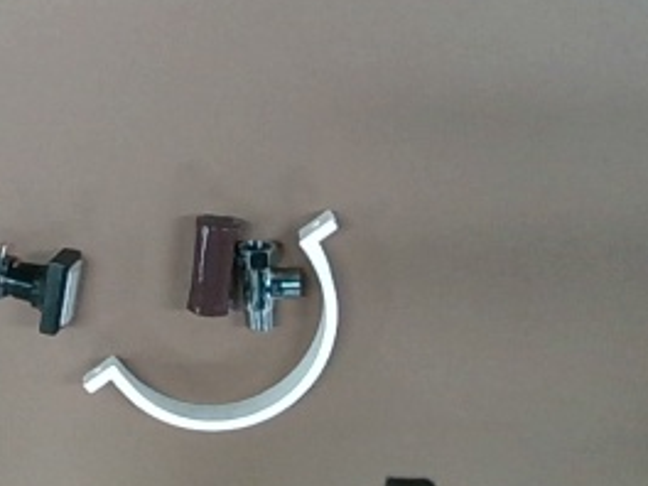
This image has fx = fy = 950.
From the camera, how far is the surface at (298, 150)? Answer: 61.8 cm
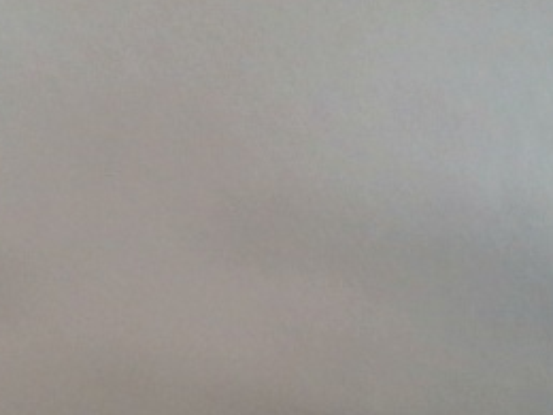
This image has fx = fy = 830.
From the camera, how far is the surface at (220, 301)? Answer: 36.2 cm
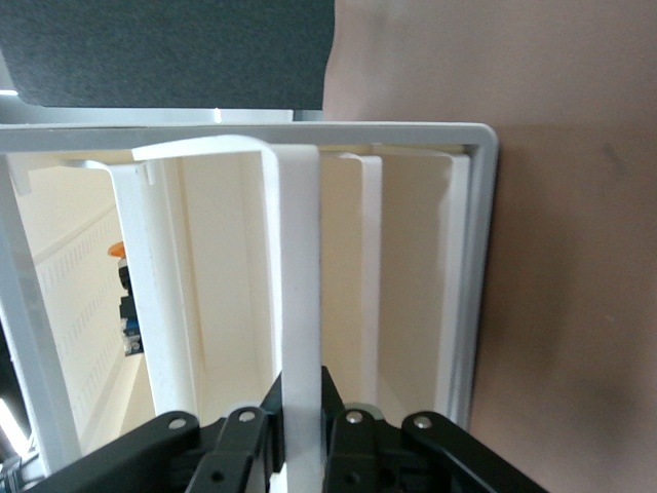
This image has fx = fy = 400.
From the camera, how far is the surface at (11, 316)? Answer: 20.8 cm
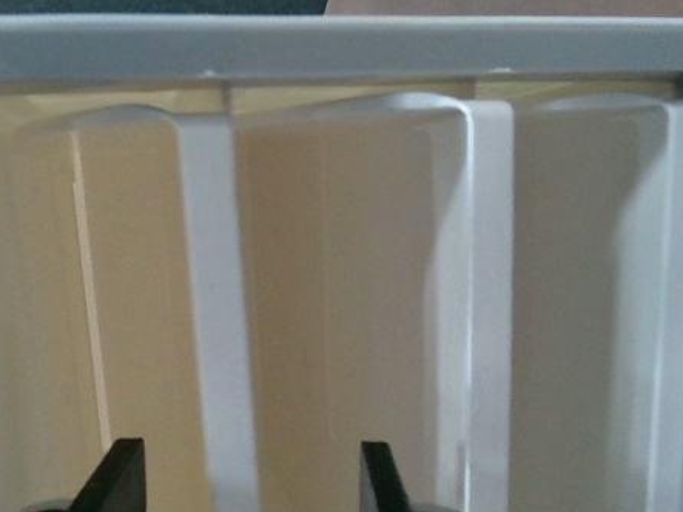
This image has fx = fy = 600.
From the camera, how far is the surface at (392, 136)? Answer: 18.9 cm
